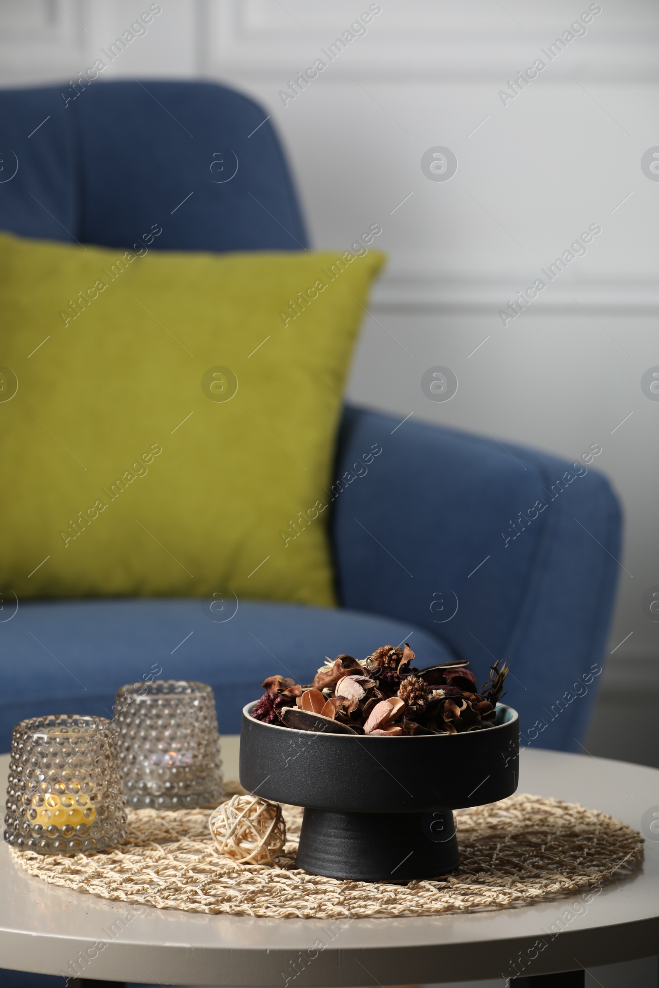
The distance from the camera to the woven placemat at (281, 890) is 95.7 cm.
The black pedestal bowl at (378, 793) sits 95.7 cm from the camera.
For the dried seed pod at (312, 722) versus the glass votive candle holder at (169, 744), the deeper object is the glass votive candle holder.
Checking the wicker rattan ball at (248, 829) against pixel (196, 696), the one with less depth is the wicker rattan ball at (248, 829).
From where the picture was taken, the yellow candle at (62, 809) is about 103.0 cm away.
